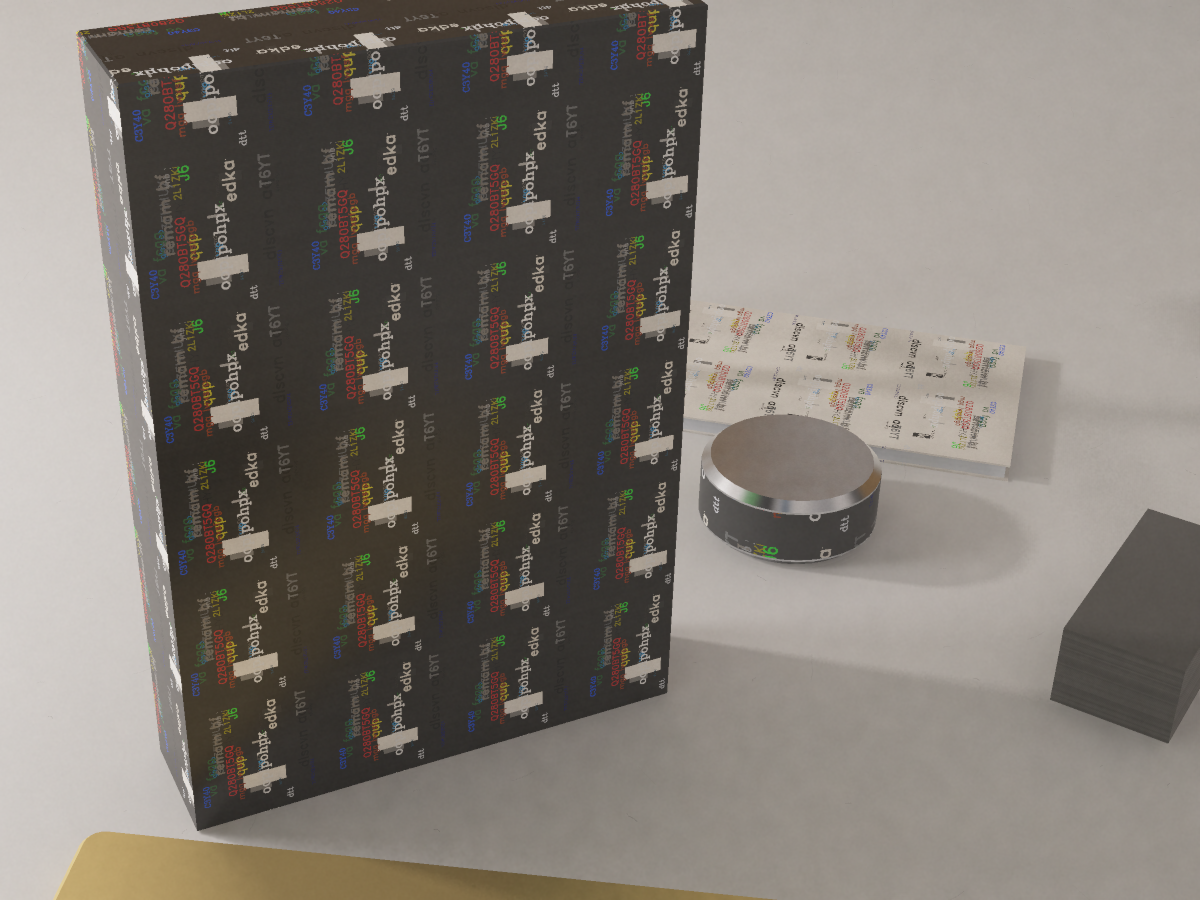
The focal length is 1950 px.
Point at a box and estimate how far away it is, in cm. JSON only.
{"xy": [396, 371], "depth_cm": 67.7}
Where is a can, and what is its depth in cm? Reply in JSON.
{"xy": [789, 489], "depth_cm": 89.2}
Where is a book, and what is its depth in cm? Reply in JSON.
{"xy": [858, 385], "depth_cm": 102.8}
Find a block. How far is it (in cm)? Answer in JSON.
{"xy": [1138, 633], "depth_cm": 80.1}
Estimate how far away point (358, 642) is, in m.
0.73
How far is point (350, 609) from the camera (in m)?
0.72
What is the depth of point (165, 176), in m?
0.60
